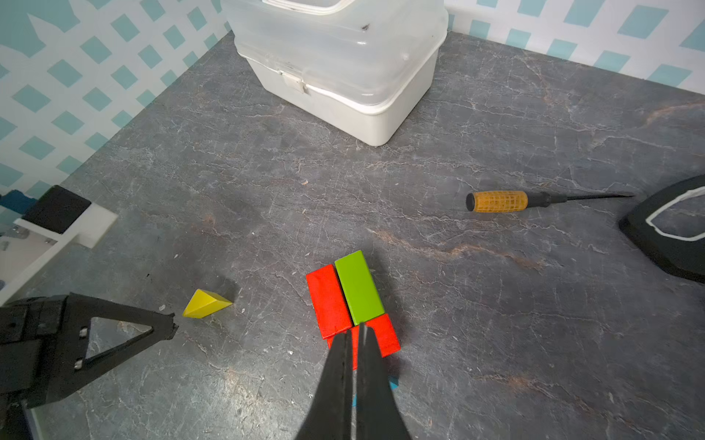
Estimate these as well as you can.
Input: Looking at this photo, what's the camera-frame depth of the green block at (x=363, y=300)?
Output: The depth is 23.1 centimeters.
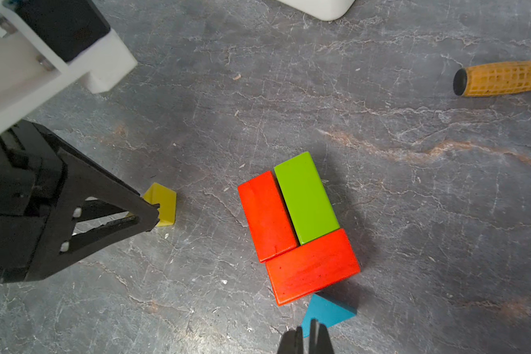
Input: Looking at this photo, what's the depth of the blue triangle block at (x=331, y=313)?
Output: The depth is 17.2 centimeters.
